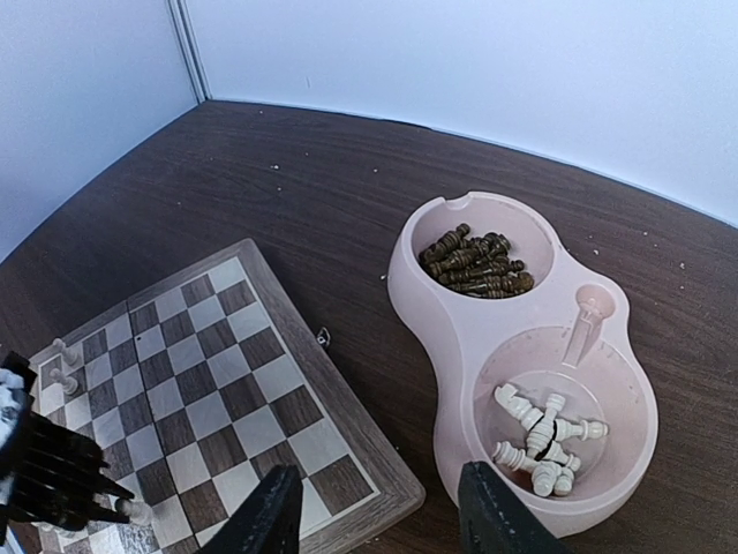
Left of the end effector or right of it, where's the checkered wooden board seen at (x=196, y=397)? Tell me briefly.
The checkered wooden board seen at (x=196, y=397)? left.
How far apart are the fingertips and the pink double bowl seen at (x=557, y=337)? Answer in inches. Tell me briefly.
8.2 inches from the fingertips.
Given the gripper's current pointing direction, how far ahead of the fingertips is the checkered wooden board seen at (x=196, y=397)? Answer in inches. Tell me briefly.
About 5.5 inches, forward only.
